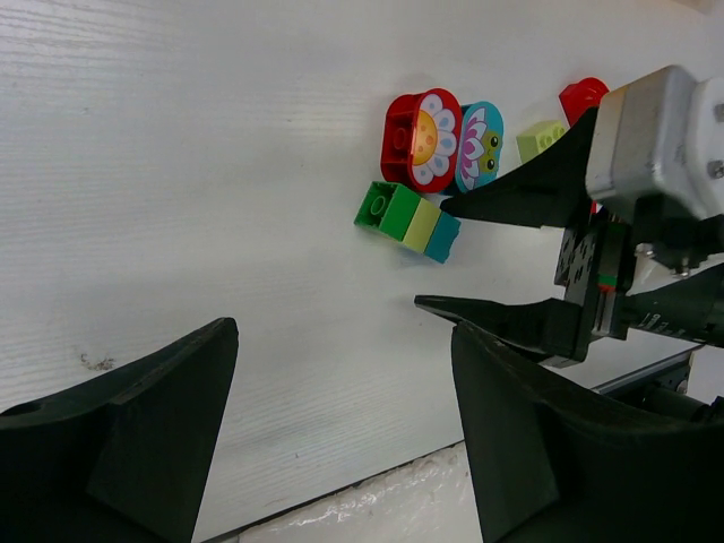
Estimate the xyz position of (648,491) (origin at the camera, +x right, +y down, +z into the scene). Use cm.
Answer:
(3.5, 2.5, 5.2)

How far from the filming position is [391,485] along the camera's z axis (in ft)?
1.199

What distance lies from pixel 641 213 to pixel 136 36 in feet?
0.754

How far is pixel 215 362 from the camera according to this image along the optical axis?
0.421ft

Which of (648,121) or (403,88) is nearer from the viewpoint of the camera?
(648,121)

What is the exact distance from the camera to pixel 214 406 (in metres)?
0.128

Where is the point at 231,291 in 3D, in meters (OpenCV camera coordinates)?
(-0.075, 0.008, 0.262)

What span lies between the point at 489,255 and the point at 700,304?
181 mm

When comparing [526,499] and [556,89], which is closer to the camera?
[526,499]

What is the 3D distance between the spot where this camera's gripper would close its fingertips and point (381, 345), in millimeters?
183

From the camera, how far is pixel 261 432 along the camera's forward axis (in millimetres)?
294

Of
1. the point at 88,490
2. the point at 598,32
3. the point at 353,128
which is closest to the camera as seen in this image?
the point at 88,490

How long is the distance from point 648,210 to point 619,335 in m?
0.067

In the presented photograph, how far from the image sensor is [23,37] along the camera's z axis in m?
0.191

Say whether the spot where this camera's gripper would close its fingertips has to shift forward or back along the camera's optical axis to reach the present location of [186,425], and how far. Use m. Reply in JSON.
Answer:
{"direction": "back", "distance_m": 0.042}

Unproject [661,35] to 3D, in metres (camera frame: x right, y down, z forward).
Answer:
(0.286, -0.228, 0.411)

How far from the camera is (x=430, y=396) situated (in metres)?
0.365

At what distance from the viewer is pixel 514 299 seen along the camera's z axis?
0.390 meters

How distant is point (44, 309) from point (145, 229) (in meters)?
0.062

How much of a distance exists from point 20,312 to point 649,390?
0.617 m

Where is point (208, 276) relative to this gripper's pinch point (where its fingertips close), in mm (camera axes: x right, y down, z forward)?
(-80, -18, 105)

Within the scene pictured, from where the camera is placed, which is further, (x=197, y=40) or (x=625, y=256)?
(x=197, y=40)

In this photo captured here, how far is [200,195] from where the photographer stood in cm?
24.2

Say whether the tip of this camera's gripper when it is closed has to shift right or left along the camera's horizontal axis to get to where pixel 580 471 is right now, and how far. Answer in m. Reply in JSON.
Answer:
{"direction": "right", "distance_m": 0.037}

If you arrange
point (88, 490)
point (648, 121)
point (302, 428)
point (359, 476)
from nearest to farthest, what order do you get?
point (88, 490) < point (648, 121) < point (302, 428) < point (359, 476)

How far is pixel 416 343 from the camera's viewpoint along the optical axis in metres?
0.344

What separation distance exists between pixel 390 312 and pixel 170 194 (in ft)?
0.555
